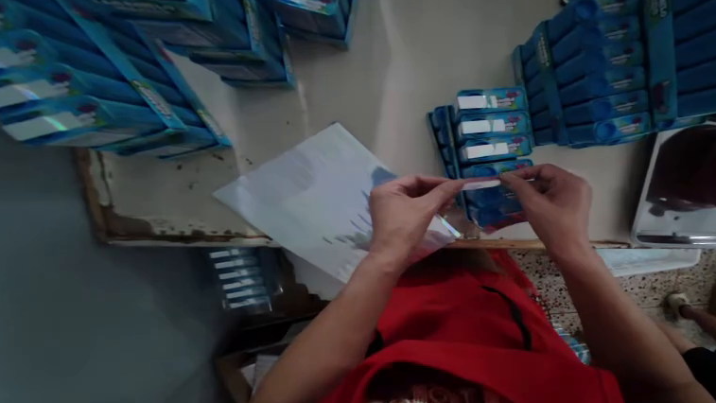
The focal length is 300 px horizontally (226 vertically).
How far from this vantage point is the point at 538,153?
59.1 centimetres

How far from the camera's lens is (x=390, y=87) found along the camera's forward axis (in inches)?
20.14

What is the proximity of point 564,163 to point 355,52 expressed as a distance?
48.0 cm

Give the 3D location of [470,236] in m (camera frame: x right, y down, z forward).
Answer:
(0.214, 0.091, 0.551)

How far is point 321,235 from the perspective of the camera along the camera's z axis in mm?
581

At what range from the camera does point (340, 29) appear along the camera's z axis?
45.6cm

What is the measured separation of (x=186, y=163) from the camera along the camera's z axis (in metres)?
0.595

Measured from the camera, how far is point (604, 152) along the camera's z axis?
492 mm

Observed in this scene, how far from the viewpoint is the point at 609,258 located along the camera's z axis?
0.998 metres

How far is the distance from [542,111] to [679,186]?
0.436 meters

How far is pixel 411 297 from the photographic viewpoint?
21.21 inches

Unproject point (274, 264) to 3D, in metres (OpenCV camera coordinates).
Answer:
(-0.213, 0.232, 0.942)

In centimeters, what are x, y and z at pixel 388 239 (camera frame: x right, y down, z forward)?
(2.9, 4.9, 29.5)

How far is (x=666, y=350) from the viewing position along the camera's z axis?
0.197m
